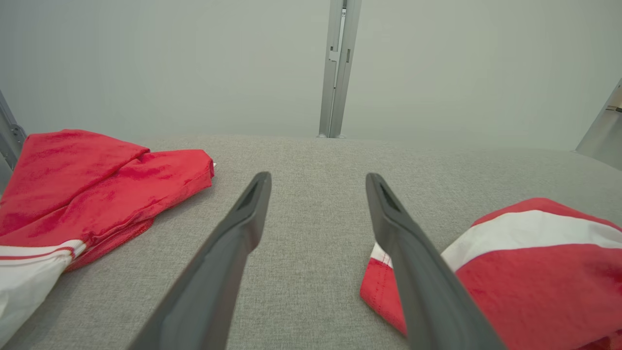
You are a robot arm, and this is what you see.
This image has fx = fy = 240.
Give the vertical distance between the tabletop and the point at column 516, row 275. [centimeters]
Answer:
Its height is 5.6 centimeters.
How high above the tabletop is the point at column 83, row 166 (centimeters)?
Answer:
It's 3.9 centimeters up.
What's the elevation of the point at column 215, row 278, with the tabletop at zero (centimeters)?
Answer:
It's 13.4 centimeters up.
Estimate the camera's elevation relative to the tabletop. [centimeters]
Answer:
It's 19.5 centimeters up.
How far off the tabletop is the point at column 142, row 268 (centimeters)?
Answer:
Its height is 0.0 centimeters.
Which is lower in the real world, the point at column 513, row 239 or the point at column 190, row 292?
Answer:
The point at column 513, row 239 is lower.
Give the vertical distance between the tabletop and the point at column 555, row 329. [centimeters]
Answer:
It's 4.5 centimeters up.
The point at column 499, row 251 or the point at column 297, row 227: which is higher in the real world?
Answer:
The point at column 499, row 251 is higher.
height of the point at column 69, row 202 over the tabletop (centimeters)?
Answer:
It's 2.6 centimeters up.
